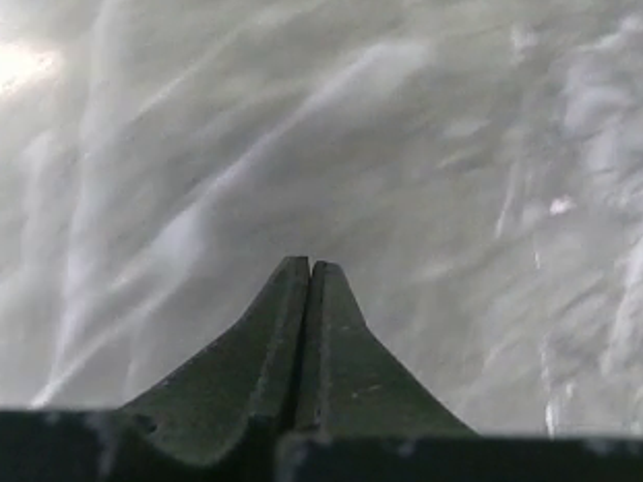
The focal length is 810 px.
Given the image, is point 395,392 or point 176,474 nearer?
point 176,474

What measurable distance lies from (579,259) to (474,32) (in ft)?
0.273

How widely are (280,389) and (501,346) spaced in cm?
18.6

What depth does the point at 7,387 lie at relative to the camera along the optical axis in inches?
8.80

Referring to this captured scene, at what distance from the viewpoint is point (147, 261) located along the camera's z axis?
0.229m

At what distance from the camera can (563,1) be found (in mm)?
253

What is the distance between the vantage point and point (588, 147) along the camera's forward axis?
0.262 m

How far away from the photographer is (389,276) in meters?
0.249

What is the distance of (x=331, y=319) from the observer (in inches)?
4.42

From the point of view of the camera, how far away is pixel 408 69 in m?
0.242

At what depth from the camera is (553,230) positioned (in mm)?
263

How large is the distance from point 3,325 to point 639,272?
0.661 ft

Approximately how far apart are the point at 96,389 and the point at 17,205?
0.181ft

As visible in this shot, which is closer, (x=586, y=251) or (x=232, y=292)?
(x=232, y=292)

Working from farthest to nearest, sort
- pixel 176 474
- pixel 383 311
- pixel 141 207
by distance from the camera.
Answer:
pixel 383 311 > pixel 141 207 > pixel 176 474

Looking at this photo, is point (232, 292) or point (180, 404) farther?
point (232, 292)

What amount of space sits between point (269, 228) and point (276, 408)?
0.511 ft

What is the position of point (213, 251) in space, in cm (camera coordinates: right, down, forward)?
(-3.0, 0.3, 23.4)

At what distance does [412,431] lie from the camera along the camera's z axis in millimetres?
78

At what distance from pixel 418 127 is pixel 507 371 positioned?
0.279 feet

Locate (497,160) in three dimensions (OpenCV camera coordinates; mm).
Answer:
(56, -26, 254)

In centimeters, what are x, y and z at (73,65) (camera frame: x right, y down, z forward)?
(-6.7, -4.7, 21.7)

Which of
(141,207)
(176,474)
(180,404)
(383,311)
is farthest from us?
(383,311)
